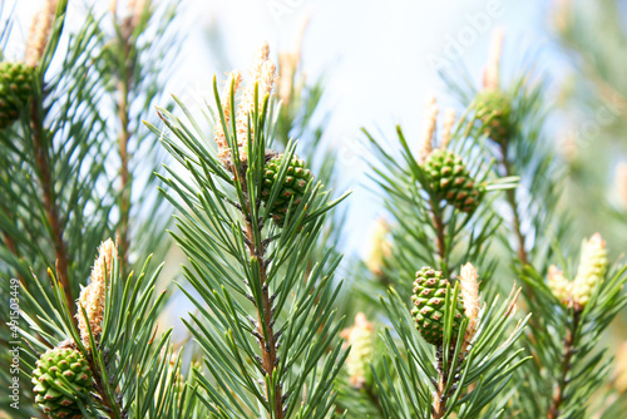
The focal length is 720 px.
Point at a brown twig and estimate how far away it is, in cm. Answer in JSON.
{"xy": [50, 205], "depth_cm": 38.3}
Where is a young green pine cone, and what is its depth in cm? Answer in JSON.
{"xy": [433, 305], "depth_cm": 29.7}
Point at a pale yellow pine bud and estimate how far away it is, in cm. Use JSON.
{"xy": [247, 99], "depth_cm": 28.5}
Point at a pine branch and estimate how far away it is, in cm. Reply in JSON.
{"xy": [124, 123], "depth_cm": 45.6}
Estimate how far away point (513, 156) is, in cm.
47.0
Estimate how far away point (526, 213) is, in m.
0.459
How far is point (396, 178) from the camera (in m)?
0.390
